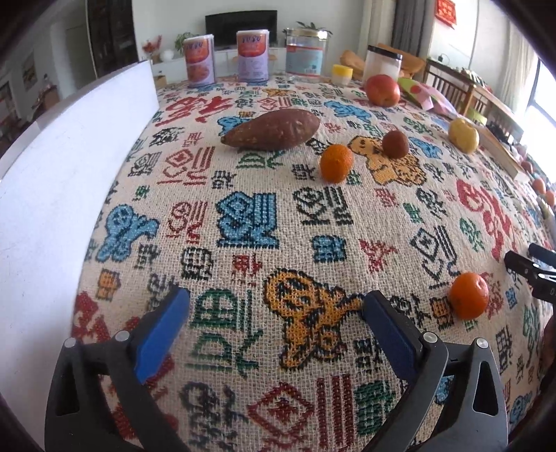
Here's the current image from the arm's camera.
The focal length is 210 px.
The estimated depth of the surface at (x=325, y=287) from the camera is 12 cm.
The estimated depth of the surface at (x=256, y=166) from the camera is 19 cm.
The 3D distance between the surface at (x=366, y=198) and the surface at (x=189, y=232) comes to 14 cm.
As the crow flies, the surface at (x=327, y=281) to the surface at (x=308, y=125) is 14 cm.
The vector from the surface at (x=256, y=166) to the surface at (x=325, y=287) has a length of 12 cm.
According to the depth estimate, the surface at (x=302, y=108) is 27 cm from the camera.
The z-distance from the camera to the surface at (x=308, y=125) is 18 cm.
